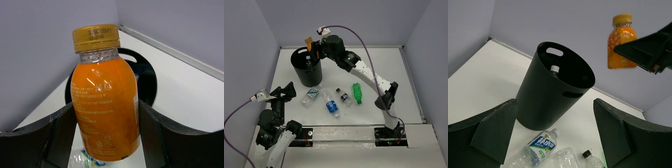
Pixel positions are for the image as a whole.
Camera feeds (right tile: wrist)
Input: Width of the bin at column 542, row 105 please. No need to be exact.
Output: 7 in
Input: How long is the bin at column 542, row 105, as best you can tell? No need to be exact.
Output: 12 in
Input: Which object lies further away from the lens, the white cap at column 554, row 69 or the bin at column 542, row 105?
Output: The white cap
